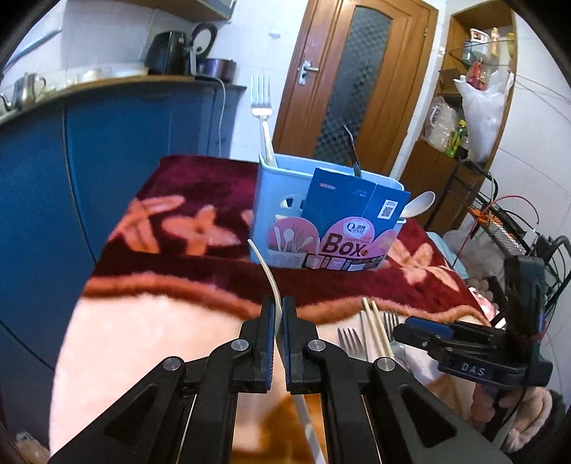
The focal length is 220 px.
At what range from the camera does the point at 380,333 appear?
199 millimetres

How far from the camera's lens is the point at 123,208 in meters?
0.602

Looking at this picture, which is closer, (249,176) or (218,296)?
(218,296)

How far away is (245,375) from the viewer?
62mm

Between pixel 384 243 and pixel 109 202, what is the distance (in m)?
0.723

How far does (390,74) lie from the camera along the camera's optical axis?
96.9 cm

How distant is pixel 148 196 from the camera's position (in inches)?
11.55

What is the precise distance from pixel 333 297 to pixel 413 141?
1.458 meters

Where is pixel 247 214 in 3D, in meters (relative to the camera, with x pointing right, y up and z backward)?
(-0.048, 0.043, -0.316)

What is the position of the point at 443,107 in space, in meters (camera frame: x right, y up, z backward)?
(0.930, 0.783, -0.811)

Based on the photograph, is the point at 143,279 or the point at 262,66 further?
the point at 262,66

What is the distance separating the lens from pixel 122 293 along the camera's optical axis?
6.64 inches

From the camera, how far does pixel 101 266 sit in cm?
18.2

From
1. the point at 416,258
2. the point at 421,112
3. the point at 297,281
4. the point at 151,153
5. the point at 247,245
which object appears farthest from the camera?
the point at 421,112

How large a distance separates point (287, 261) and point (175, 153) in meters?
0.836

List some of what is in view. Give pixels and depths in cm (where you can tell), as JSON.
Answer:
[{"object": "light blue utensil box", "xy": [278, 200], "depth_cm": 20.4}, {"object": "spoon", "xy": [417, 205], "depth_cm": 24.7}, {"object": "white plastic fork", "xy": [267, 275]}, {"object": "wooden door", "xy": [353, 81], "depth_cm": 106.1}]

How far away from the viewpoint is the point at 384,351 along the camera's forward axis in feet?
0.591

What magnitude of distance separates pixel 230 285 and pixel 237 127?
1474mm
